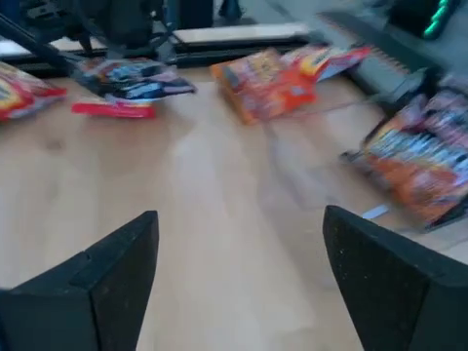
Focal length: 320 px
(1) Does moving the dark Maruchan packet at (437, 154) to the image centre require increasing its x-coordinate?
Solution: no
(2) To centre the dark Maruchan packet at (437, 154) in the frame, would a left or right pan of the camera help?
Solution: right
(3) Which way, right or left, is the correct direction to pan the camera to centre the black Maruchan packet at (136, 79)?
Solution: left
